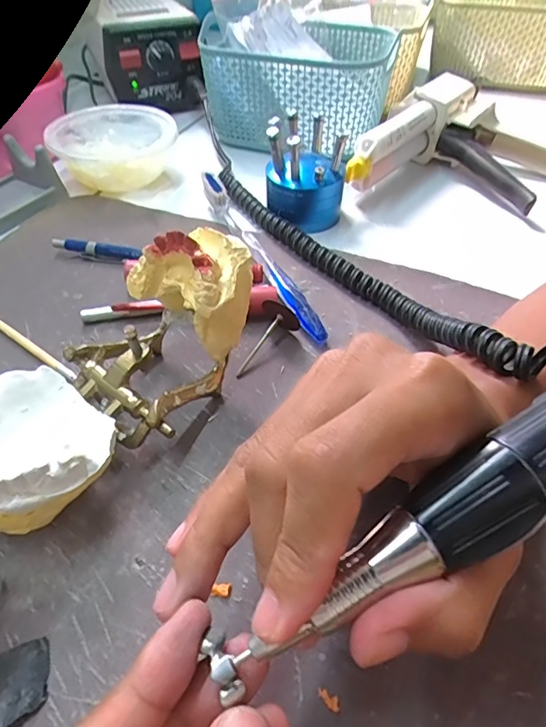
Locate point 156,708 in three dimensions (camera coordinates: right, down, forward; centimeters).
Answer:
(-2.8, 8.4, 11.8)

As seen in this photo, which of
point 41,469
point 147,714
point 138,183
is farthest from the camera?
point 138,183

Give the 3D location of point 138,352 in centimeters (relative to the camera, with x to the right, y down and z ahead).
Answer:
(-6.3, -0.5, 22.6)

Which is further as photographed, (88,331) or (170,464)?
(88,331)

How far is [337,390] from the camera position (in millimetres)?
145

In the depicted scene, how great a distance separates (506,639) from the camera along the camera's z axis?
179mm

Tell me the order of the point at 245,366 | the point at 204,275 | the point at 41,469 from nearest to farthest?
the point at 41,469
the point at 204,275
the point at 245,366

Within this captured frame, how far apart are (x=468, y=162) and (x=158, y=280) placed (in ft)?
1.01

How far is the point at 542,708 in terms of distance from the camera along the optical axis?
0.17m

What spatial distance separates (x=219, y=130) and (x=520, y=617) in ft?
1.44

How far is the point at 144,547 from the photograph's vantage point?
20.2 centimetres

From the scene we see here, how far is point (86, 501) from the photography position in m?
0.21

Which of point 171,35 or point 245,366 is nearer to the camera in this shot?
point 245,366

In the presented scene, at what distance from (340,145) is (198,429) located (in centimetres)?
22.3

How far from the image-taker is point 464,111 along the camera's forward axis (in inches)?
16.59

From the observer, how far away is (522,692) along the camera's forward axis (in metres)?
0.17

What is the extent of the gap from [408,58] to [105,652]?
53.0 cm

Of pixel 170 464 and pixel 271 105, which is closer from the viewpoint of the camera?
pixel 170 464

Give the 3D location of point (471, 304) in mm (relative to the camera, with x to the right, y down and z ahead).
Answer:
(125, -37, 307)

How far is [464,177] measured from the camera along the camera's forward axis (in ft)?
1.36

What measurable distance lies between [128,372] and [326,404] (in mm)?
118

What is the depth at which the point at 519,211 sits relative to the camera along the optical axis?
0.38m

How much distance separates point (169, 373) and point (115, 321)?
0.06m
